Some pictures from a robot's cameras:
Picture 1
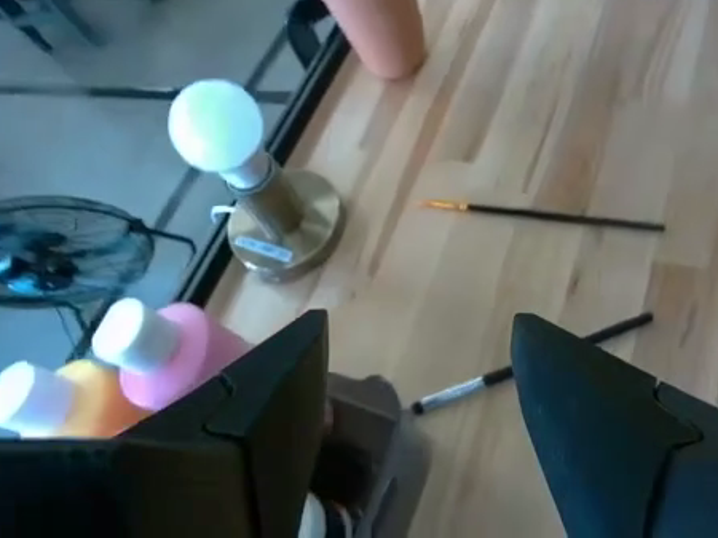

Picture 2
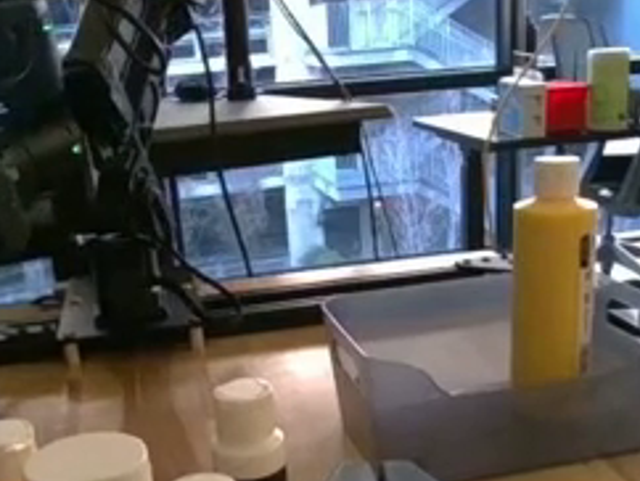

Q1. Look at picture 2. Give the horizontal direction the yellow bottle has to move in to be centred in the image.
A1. left

